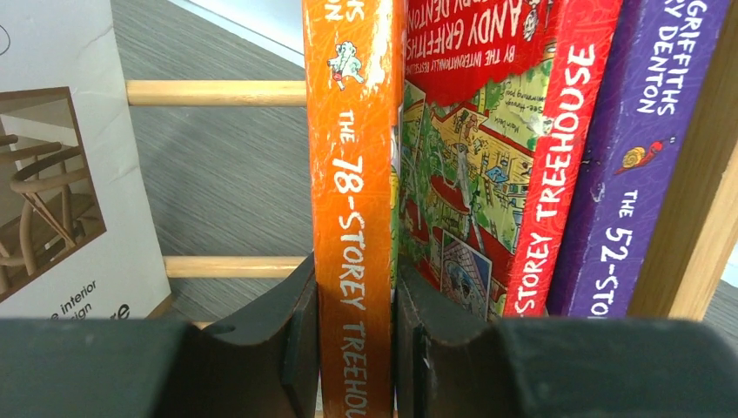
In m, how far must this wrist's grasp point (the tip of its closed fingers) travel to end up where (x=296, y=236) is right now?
0.177

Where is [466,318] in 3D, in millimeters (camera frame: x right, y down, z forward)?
(22, 23, 82)

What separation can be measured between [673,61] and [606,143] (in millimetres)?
22

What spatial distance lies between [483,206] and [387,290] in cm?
4.1

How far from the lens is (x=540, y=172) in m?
0.095

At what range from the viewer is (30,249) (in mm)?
158

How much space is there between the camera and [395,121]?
3.62 inches

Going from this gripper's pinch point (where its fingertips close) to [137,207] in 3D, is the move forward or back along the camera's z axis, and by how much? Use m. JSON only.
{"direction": "forward", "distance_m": 0.080}

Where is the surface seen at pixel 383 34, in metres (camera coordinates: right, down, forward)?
(0.004, -0.041, 0.085)

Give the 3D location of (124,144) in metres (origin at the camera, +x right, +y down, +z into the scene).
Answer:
(-0.138, -0.040, 0.215)

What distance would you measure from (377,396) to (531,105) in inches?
3.60

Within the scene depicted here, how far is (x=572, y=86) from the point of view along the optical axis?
3.47 inches

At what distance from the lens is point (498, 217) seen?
0.361ft

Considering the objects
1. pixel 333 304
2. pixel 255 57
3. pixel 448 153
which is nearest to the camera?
pixel 333 304

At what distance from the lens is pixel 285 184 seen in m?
0.335

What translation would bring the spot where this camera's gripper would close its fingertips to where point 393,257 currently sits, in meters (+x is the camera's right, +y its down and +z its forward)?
(0.011, -0.006, -0.048)

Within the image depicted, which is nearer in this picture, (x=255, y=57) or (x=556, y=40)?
(x=556, y=40)

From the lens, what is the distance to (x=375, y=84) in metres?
0.088

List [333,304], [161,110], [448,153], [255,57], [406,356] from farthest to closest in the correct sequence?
[255,57] → [161,110] → [448,153] → [333,304] → [406,356]

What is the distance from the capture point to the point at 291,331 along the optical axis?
74mm

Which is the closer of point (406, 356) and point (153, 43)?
point (406, 356)

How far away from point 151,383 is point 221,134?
35.3 cm

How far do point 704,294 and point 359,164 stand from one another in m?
0.111

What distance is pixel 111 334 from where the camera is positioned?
0.033 meters

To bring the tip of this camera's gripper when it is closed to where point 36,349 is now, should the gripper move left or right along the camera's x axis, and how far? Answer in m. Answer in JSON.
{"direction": "left", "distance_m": 0.025}

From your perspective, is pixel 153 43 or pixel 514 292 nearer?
pixel 514 292
